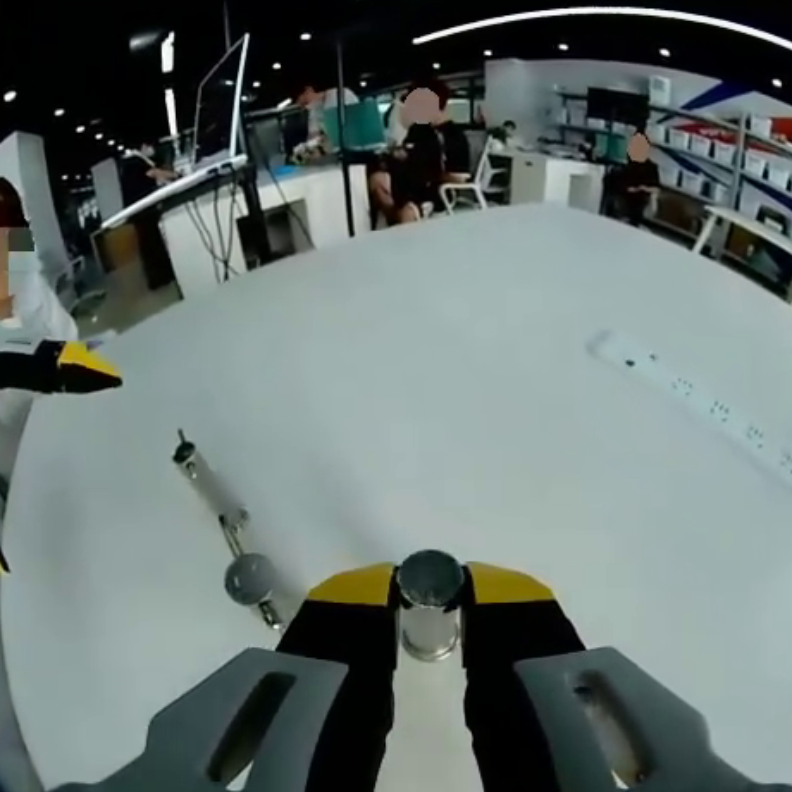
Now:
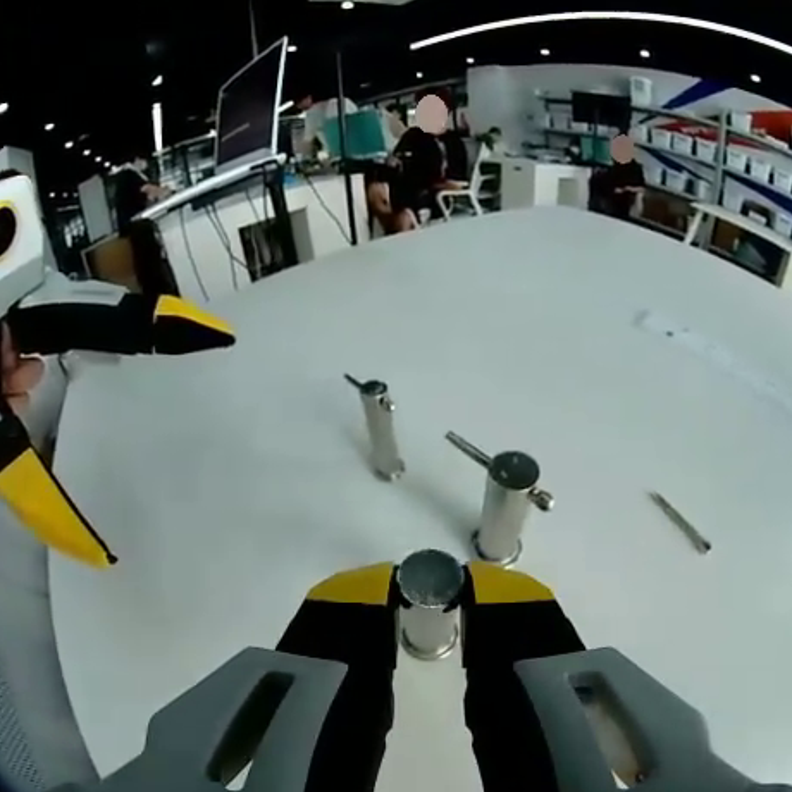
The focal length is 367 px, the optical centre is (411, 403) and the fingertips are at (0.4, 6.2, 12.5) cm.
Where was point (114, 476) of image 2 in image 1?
[72, 485]
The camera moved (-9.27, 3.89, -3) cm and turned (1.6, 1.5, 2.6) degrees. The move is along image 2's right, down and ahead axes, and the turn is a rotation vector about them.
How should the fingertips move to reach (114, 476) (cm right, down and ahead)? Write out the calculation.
Same point in image 1: (72, 485)
Lens distortion: too large to triangulate
Estimated depth ≈ 21.5 cm
Right of the camera ≈ -23.5 cm
Down from the camera ≈ 5.8 cm
Offset = (right, down, depth) - fingertips = (-23.5, 5.8, 21.5) - (0.4, 6.2, 12.5) = (-23.9, -0.4, 9.0) cm
Between the fingers? no
